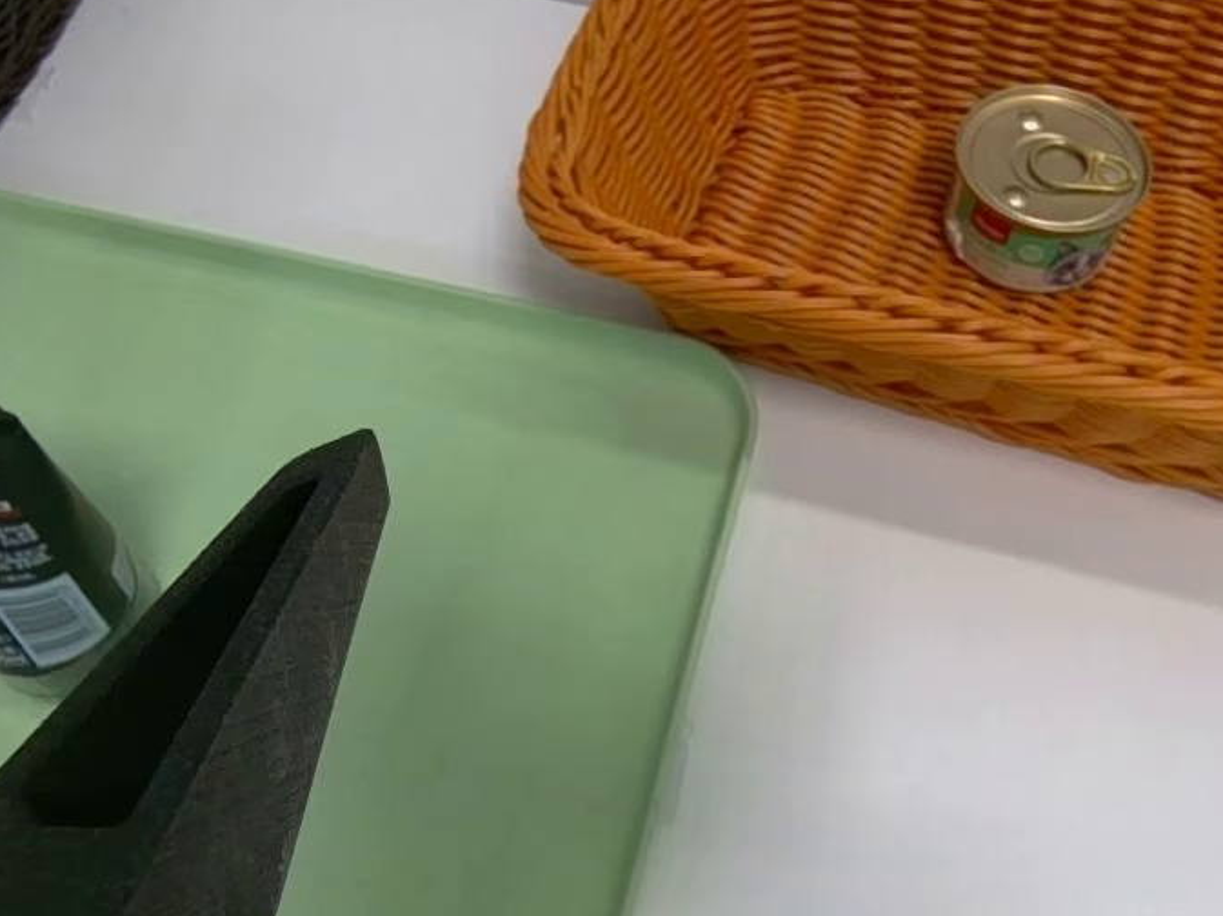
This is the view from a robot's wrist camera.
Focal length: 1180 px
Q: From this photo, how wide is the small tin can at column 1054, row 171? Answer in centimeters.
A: 6.0
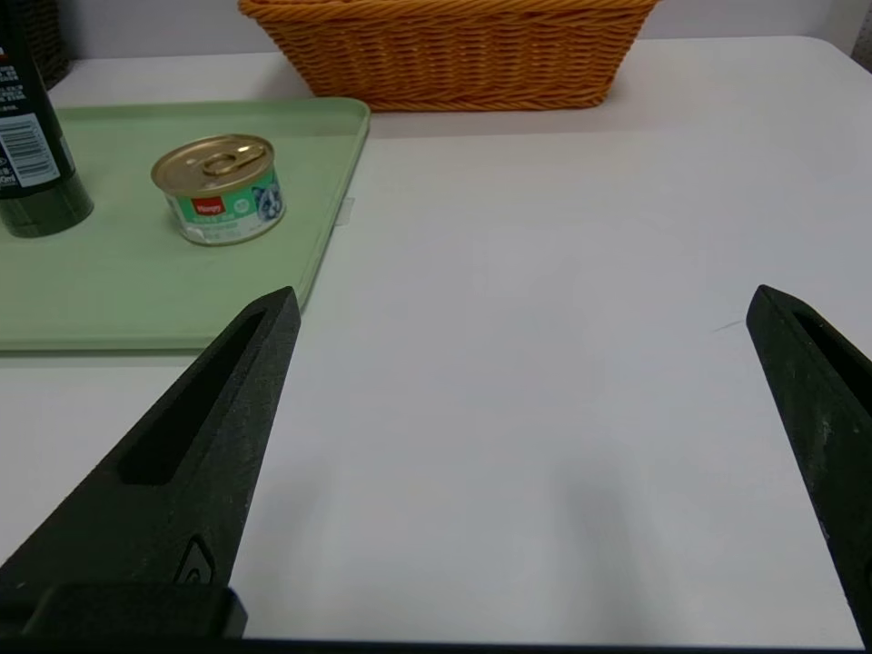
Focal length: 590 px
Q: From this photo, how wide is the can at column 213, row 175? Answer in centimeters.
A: 5.6
